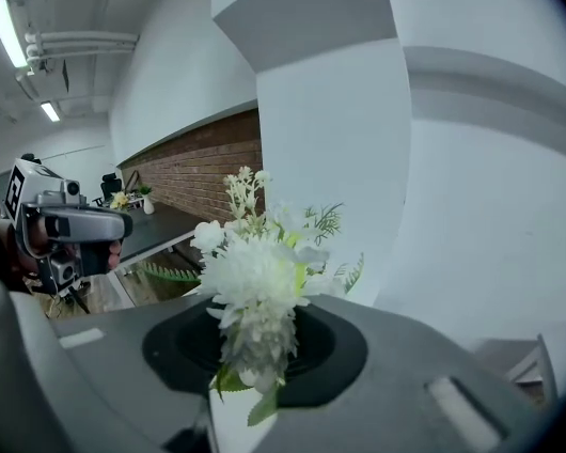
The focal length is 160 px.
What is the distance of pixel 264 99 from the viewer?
0.388m

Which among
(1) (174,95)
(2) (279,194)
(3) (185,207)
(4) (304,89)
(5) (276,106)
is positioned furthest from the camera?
(3) (185,207)

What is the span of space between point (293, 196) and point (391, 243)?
291mm

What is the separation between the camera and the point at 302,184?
1.452 feet

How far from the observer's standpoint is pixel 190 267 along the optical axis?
1692 millimetres

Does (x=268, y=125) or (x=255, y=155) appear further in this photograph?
(x=255, y=155)

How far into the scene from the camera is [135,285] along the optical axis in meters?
1.346

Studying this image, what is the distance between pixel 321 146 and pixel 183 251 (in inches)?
77.14

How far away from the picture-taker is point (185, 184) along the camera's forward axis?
3.729ft

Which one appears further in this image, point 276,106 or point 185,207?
point 185,207

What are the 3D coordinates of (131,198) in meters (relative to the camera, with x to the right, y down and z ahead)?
(-2.185, -0.375, 1.727)

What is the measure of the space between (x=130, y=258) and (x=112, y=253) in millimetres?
923

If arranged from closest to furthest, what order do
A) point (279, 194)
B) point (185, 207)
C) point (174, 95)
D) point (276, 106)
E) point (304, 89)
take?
point (304, 89) < point (276, 106) < point (279, 194) < point (174, 95) < point (185, 207)

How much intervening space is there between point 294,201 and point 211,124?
0.711 meters

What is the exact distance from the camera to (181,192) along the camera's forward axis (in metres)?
1.224

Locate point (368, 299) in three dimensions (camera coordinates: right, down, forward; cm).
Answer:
(26.9, 22.7, 46.6)

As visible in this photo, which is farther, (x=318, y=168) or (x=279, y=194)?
(x=279, y=194)

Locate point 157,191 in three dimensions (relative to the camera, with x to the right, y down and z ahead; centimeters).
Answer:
(-149.3, -39.7, 155.7)

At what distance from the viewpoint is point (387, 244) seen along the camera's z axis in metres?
0.379

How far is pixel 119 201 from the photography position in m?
0.841

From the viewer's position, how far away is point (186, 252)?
1.673m

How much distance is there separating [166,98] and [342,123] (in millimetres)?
1102

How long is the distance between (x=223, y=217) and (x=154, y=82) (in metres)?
1.170
